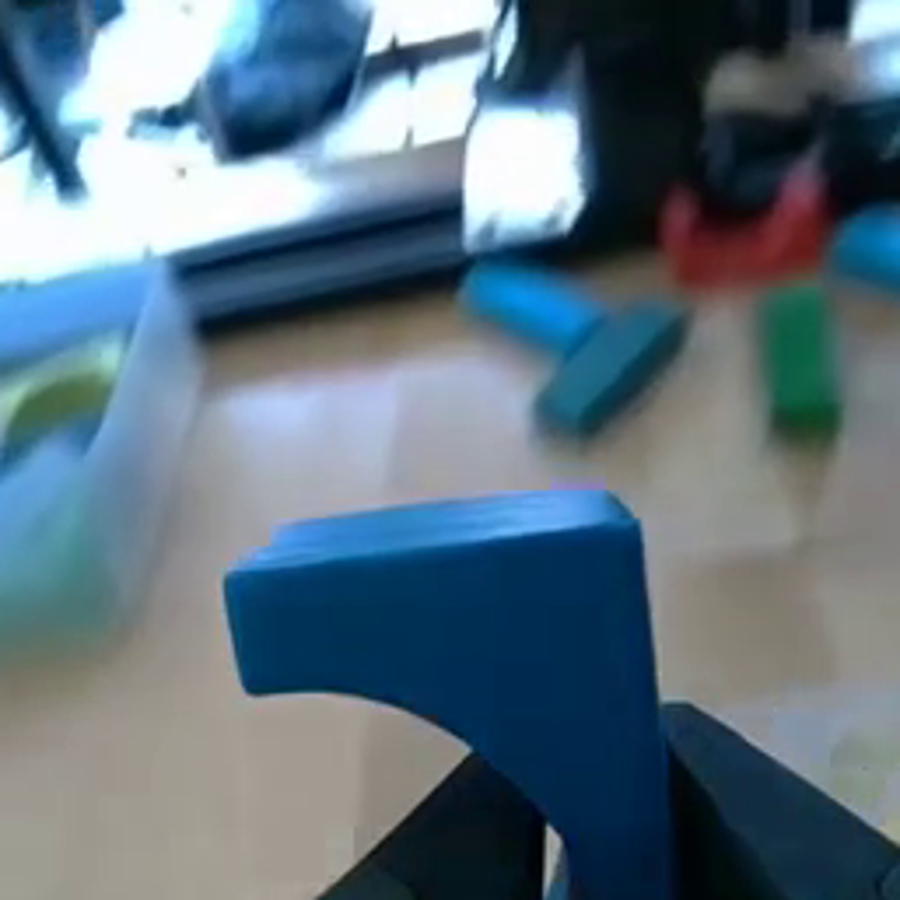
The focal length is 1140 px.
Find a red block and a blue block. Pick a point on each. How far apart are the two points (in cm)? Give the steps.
Red block: at (754, 250), depth ~ 46.1 cm
Blue block: at (894, 250), depth ~ 43.3 cm
Difference across the image ~ 4.7 cm
Depth difference = 46.1 - 43.3 = 2.8 cm
Distance = sqrt(difference across the image**2 + depth difference**2) = sqrt(4.7**2 + 2.8**2) = 5.5 cm
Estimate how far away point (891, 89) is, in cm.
50.7
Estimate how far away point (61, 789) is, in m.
0.365
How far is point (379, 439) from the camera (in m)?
0.453
